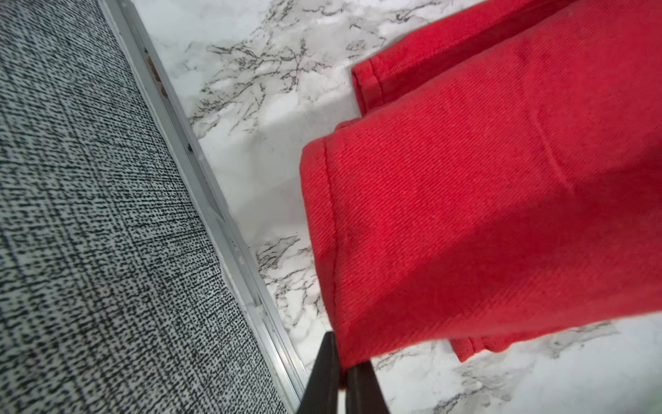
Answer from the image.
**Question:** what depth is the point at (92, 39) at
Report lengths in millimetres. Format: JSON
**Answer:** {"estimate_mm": 216}

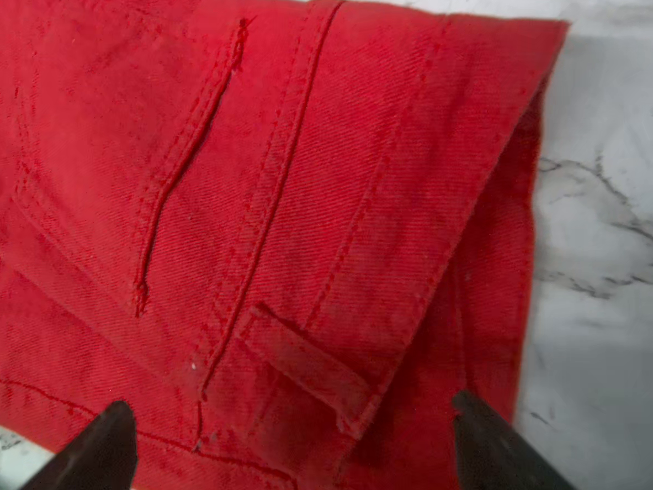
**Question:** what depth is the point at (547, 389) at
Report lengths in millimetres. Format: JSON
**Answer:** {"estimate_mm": 132}

